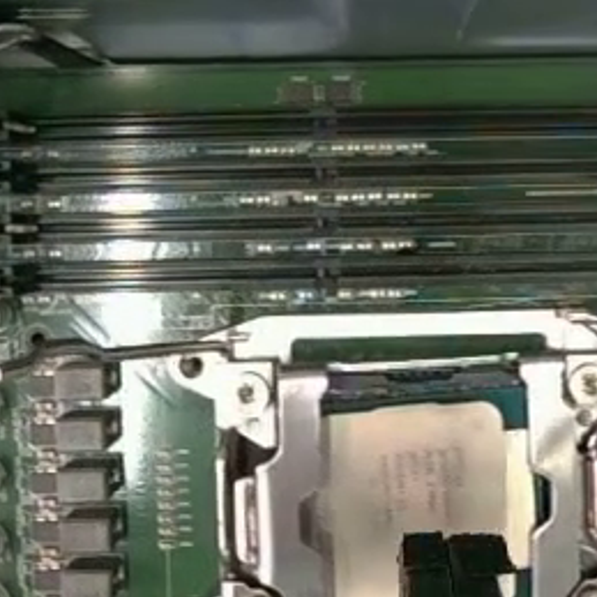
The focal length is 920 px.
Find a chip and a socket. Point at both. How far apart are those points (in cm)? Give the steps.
Chip: pixel (420, 464), depth ≈ 18.4 cm
Socket: pixel (270, 471), depth ≈ 18.0 cm
Difference across the image ≈ 3.0 cm
Depth difference = 18.4 - 18.0 = 0.4 cm
Total distance = sqrt(difference across the image^2 + depth difference^2) = sqrt(3.0^2 + 0.4^2) = 3.0 cm
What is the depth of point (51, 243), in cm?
18.7
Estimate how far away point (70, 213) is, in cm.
18.8
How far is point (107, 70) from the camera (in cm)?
18.9
